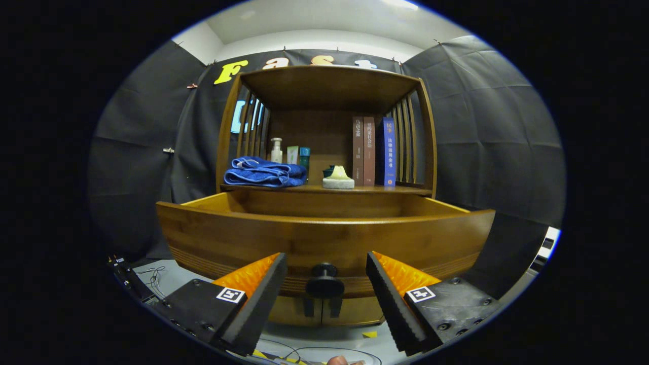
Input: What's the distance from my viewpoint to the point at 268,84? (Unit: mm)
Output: 406 mm from the camera.
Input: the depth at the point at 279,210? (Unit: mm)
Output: That's 409 mm.
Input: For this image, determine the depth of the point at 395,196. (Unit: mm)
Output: Roughly 415 mm.
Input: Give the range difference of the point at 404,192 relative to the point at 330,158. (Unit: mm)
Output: I'd say -339 mm.
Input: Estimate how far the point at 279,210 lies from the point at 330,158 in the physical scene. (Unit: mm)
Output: 378 mm
